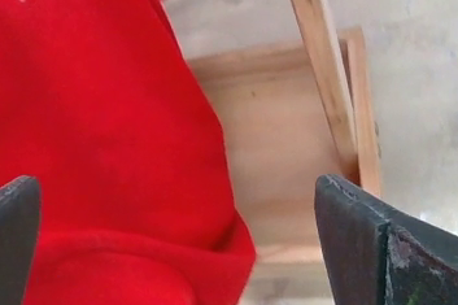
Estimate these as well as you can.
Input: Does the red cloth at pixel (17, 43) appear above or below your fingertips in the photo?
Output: The red cloth at pixel (17, 43) appears above the fingertips in the photo.
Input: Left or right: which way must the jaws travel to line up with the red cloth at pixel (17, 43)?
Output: Left, judging by the image.
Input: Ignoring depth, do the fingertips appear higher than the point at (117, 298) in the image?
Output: Yes.
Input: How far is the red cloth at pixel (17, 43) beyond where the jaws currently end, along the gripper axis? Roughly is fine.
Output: Approximately 10 centimeters.
